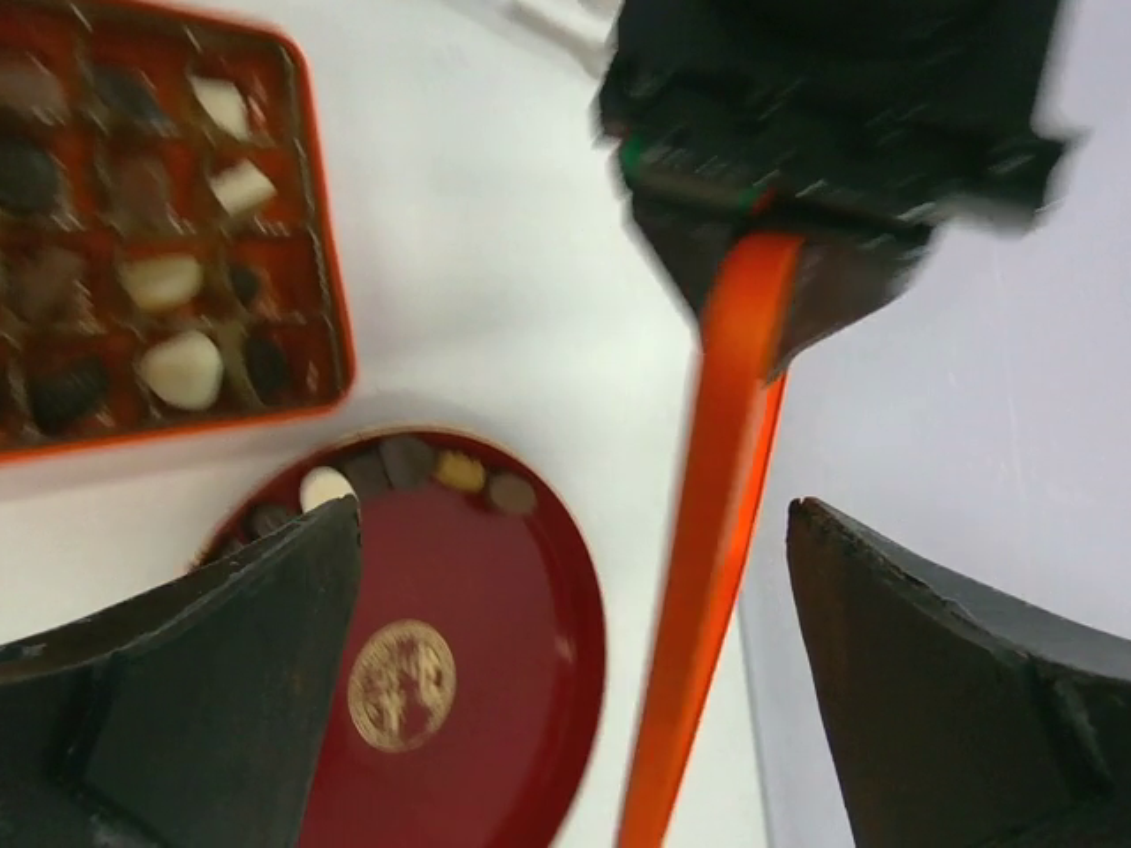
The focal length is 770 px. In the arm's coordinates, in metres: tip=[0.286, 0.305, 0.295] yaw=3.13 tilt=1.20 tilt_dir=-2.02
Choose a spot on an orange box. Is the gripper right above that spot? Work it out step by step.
Orange box: at (55, 151)
Where the gripper would land: (110, 515)
Error right in the picture ≈ -0.039 m
Error up in the picture ≈ 0.151 m
Picture right, in the arm's axes = (cos(yaw), sin(yaw)) = (cos(3.13), sin(3.13)) = (-1.000, 0.012)
Picture up, in the arm's axes = (-sin(yaw), cos(yaw)) = (-0.012, -1.000)
Move = error right × picture right + error up × picture up = -0.039 × (-1.000, 0.012) + 0.151 × (-0.012, -1.000) = (0.037, -0.151) m
Target = tip + move = (0.286, 0.305) + (0.037, -0.151) = (0.323, 0.154) m
Length of the move = √(0.037² + (-0.151)²) = 0.155 m
Lined up (within 0.02 m)? 0.155 ≥ 0.02, so no
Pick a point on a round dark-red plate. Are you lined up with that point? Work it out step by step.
Round dark-red plate: at (470, 675)
Where the gripper would land: (110, 515)
Error right in the picture ≈ 0.204 m
Error up in the picture ≈ -0.098 m
Picture right, in the arm's axes = (cos(yaw), sin(yaw)) = (cos(3.13), sin(3.13)) = (-1.000, 0.012)
Picture up, in the arm's axes = (-sin(yaw), cos(yaw)) = (-0.012, -1.000)
Move = error right × picture right + error up × picture up = 0.204 × (-1.000, 0.012) + (-0.098) × (-0.012, -1.000) = (-0.203, 0.100) m
Target = tip + move = (0.286, 0.305) + (-0.203, 0.100) = (0.083, 0.405) m
Length of the move = √((-0.203)² + 0.100²) = 0.226 m
Lined up (within 0.02 m)? 0.226 ≥ 0.02, so no
